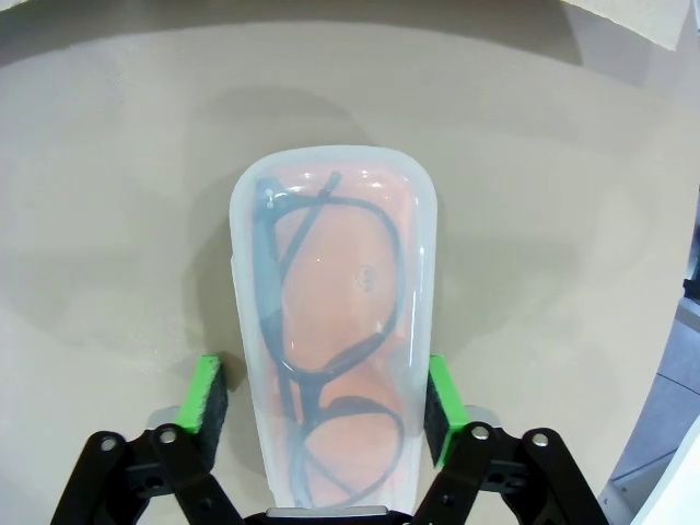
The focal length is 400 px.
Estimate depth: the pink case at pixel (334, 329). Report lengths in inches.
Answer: approximately 4.8 inches
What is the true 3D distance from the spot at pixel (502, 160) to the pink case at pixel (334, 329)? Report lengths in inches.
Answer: approximately 3.5 inches
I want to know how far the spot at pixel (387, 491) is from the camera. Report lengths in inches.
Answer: approximately 5.4 inches
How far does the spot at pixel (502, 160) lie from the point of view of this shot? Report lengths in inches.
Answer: approximately 5.4 inches
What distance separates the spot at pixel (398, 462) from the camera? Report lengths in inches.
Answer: approximately 5.3 inches
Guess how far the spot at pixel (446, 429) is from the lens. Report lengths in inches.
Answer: approximately 4.1 inches
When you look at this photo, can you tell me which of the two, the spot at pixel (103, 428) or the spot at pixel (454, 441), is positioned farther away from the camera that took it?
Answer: the spot at pixel (103, 428)
